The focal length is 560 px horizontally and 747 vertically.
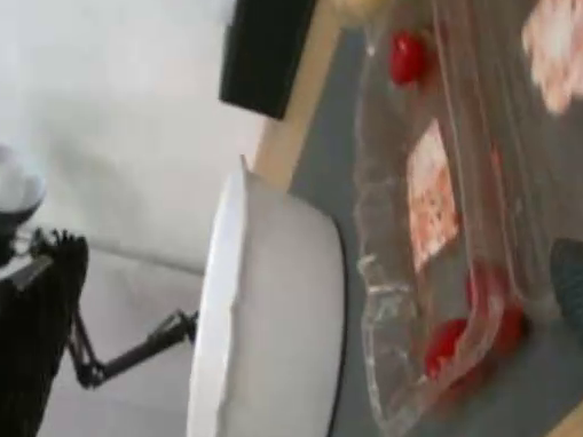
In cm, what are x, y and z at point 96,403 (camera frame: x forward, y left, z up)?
(120.4, 43.1, -30.6)

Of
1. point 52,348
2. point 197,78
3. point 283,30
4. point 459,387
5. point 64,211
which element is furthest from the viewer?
point 64,211

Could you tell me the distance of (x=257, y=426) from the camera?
0.390 metres

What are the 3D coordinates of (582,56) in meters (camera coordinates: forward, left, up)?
(0.224, -0.114, 0.048)

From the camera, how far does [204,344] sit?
0.578m

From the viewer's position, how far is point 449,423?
275 millimetres

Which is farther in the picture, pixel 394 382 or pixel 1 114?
pixel 1 114

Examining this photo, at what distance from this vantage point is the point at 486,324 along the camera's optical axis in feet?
0.723

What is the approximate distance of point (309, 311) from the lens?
0.410m

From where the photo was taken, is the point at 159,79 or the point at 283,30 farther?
the point at 159,79

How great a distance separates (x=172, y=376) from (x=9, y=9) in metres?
0.689

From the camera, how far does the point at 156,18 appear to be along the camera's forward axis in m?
0.880

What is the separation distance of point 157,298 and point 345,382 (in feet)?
2.740

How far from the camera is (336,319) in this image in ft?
1.378

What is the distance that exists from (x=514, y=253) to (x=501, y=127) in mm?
55

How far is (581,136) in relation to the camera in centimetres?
21.7

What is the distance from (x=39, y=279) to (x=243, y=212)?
12.22 inches

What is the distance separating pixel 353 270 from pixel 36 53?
0.706 metres

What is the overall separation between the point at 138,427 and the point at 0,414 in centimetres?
119.8

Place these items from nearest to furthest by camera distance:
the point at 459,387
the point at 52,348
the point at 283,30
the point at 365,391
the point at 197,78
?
the point at 52,348
the point at 459,387
the point at 365,391
the point at 283,30
the point at 197,78

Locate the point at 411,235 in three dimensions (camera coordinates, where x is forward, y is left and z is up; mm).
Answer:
(314, -67, -7)

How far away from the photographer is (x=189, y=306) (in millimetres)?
1192

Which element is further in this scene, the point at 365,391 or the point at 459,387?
the point at 365,391
